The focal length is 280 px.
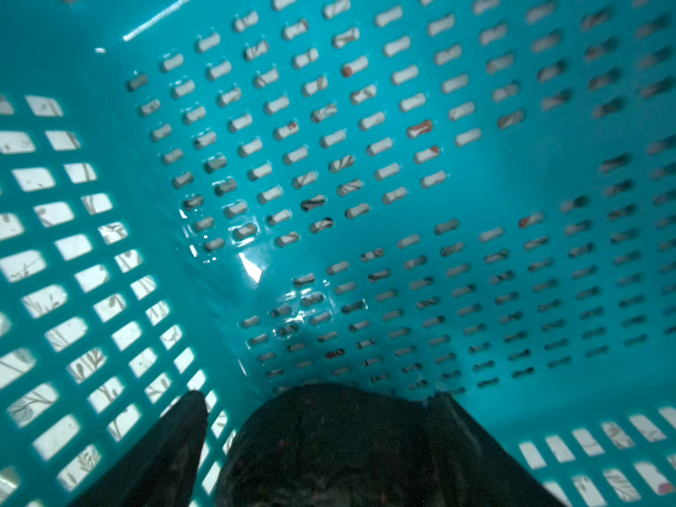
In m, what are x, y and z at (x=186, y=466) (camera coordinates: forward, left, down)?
(0.082, 0.045, 0.059)

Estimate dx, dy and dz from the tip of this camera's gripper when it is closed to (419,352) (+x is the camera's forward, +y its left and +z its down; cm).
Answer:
(4.8, -4.6, -0.4)

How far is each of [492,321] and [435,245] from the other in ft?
0.151

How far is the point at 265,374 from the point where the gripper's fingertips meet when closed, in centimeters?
6.0

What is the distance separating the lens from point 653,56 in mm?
107

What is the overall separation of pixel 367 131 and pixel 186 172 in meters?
0.075

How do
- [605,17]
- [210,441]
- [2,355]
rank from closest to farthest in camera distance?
[2,355], [605,17], [210,441]

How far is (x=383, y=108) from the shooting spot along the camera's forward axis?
108 mm

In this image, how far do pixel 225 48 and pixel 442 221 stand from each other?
0.342ft

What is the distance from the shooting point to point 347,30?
3.97 inches

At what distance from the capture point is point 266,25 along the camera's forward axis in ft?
0.324

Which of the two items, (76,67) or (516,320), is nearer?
(76,67)

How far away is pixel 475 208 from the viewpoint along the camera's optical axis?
0.120 metres

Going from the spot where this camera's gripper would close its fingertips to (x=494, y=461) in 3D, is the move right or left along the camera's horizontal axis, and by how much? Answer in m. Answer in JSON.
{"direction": "right", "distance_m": 0.043}

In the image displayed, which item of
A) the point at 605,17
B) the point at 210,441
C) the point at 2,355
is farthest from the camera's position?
the point at 210,441

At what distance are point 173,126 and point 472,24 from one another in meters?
0.116

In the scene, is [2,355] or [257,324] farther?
[257,324]

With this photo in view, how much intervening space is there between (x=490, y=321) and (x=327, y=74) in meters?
0.123

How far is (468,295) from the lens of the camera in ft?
0.440

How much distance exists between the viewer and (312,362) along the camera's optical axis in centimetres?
14.4

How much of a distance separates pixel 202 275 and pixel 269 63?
0.288 feet

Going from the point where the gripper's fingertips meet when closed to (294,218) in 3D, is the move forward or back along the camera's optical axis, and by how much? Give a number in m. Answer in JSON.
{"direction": "forward", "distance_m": 0.024}

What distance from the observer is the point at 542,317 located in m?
0.138

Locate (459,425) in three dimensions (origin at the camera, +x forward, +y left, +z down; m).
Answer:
(0.081, -0.033, 0.044)

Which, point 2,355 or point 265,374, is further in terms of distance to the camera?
point 265,374

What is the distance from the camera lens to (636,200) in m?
0.121

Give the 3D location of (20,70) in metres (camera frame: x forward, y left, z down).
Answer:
(0.082, 0.102, -0.055)
